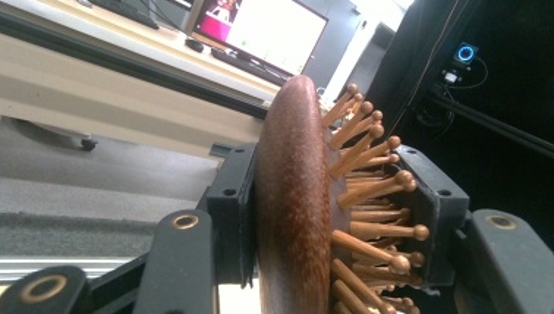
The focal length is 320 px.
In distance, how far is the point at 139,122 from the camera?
127.6 centimetres

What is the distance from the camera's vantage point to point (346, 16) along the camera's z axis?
453.1cm

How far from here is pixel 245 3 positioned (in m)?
1.51

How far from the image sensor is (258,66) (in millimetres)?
1659

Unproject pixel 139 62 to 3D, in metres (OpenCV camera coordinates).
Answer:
(-0.376, -0.260, 0.883)

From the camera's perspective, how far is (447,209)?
7.8 cm

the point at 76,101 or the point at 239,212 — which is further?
the point at 76,101

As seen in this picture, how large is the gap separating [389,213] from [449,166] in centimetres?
139.3

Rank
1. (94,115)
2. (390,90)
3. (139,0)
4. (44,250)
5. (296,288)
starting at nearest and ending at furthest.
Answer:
(296,288)
(44,250)
(94,115)
(390,90)
(139,0)

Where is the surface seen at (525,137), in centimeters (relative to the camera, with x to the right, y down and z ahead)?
(83.5, -6.6, 102.3)

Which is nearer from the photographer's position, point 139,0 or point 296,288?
point 296,288

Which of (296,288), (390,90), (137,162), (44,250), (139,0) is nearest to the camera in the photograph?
(296,288)

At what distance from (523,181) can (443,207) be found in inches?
50.02

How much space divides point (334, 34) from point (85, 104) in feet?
13.34

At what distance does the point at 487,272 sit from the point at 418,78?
1.36 metres

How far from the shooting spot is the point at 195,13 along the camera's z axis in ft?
4.91

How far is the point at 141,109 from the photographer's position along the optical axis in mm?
1250

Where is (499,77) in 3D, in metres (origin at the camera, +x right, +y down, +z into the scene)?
(0.862, -0.310, 1.182)

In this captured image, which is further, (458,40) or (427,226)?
(458,40)

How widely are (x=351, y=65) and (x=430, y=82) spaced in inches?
146.28

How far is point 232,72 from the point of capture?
1.34 m

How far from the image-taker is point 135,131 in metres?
1.29

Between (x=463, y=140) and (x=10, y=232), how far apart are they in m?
1.68
